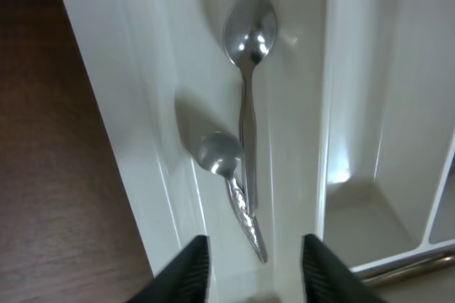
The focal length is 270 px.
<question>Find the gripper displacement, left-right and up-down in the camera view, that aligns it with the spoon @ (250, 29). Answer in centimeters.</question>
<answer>0.3 cm to the left and 6.7 cm up, then it's aligned.</answer>
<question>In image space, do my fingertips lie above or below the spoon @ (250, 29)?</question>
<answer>The fingertips appear below the spoon @ (250, 29) in the picture.</answer>
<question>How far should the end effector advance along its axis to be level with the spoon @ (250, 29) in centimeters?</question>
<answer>Estimated 7.0 cm.</answer>
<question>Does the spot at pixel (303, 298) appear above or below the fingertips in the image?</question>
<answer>The spot at pixel (303, 298) appears below the fingertips in the image.</answer>
